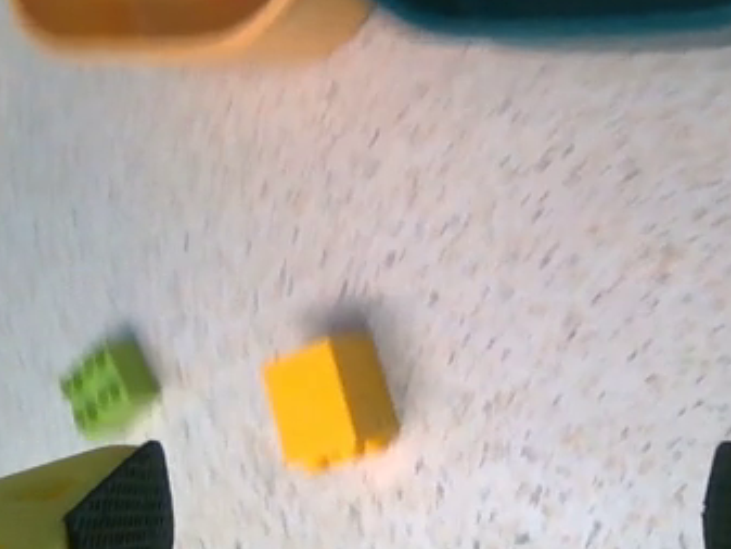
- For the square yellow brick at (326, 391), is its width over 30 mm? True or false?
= true
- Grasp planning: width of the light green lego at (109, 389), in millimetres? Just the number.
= 37
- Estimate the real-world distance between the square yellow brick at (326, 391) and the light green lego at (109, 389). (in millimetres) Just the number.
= 116
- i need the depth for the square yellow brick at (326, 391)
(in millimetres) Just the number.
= 299
